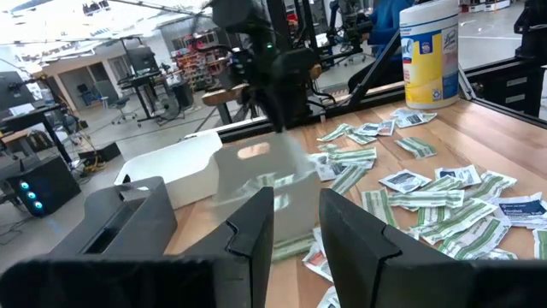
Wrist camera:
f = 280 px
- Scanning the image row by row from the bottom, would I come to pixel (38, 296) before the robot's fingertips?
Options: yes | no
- yes
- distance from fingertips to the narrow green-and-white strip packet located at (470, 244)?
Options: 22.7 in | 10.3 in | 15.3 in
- 10.3 in
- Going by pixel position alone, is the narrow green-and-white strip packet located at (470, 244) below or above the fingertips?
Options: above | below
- below
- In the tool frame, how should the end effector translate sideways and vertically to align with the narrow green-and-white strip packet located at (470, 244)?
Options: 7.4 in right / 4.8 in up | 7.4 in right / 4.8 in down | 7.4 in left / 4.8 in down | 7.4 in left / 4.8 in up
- 7.4 in right / 4.8 in down
